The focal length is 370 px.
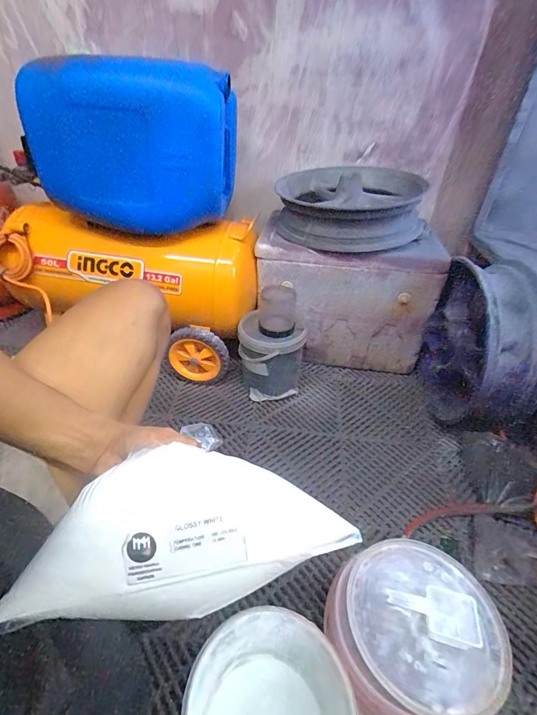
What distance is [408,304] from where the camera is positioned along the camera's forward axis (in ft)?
2.731

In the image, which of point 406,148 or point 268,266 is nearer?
point 268,266

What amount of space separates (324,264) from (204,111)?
1.284 feet

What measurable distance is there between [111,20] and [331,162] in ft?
2.127

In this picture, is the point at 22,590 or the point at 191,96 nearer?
the point at 22,590

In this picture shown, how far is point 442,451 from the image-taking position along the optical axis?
790 millimetres

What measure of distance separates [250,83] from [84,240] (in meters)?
0.571

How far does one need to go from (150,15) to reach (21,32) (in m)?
0.352

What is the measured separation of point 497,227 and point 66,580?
1063 mm

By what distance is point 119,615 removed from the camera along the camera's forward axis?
251mm

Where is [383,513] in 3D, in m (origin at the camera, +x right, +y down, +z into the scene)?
(0.209, 0.280, 0.696)

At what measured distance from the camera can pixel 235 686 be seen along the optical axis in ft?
1.595

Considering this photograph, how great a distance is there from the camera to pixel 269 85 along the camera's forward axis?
880 millimetres

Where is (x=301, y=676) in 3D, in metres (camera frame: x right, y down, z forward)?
(0.040, 0.395, 0.485)

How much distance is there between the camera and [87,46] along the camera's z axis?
2.874 ft

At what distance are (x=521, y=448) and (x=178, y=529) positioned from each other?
72.2 cm

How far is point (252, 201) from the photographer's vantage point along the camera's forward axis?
1085 mm

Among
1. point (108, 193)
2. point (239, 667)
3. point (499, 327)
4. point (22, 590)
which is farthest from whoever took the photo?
point (108, 193)

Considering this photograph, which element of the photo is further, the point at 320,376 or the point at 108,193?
the point at 320,376

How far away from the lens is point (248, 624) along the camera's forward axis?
0.423 meters

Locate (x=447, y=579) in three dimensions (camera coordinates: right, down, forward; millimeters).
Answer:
(200, 246, 436)

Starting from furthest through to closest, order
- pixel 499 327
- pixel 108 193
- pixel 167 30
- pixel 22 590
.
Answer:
pixel 167 30
pixel 108 193
pixel 499 327
pixel 22 590

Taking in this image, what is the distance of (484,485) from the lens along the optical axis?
0.721m
